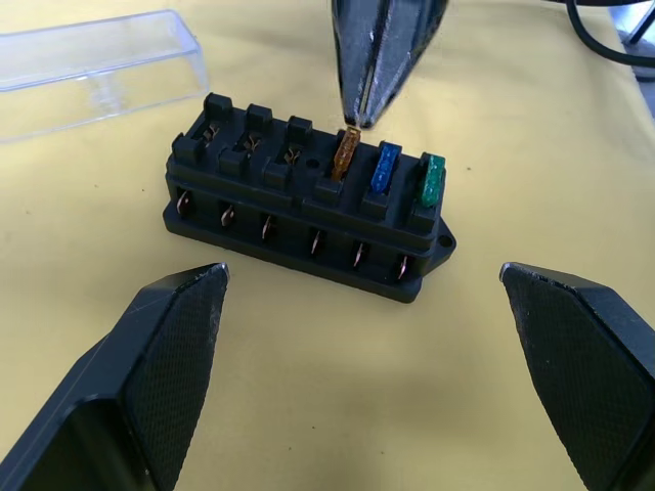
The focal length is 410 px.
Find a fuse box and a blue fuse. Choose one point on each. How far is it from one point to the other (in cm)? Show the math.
Fuse box: at (308, 220), depth: about 13.2 cm
Blue fuse: at (384, 167), depth: about 13.2 cm
Difference in the image plane: about 3.0 cm
Depth difference = 13.2 - 13.2 = 0.0 cm
Distance = sqrt(difference in the image plane^2 + depth difference^2) = sqrt(3.0^2 + 0.0^2) = 3.0 cm
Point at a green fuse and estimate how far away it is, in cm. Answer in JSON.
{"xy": [430, 180], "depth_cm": 13.0}
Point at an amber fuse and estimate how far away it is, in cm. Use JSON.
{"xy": [346, 154], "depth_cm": 13.3}
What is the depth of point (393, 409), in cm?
11.8
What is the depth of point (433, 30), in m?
0.108
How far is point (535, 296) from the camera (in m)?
0.088
